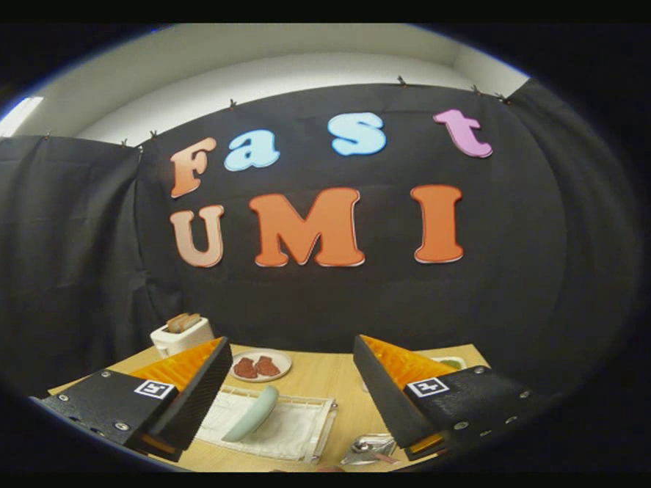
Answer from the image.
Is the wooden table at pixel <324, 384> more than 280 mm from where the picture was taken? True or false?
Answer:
true
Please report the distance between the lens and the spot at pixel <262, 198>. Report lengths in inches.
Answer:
~26.9 in
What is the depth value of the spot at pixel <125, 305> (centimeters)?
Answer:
~75.8 cm
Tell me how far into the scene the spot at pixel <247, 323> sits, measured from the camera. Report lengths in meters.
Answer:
~0.730 m
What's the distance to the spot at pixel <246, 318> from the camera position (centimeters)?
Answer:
~72.8 cm
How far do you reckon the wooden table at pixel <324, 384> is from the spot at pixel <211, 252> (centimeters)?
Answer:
~59.7 cm
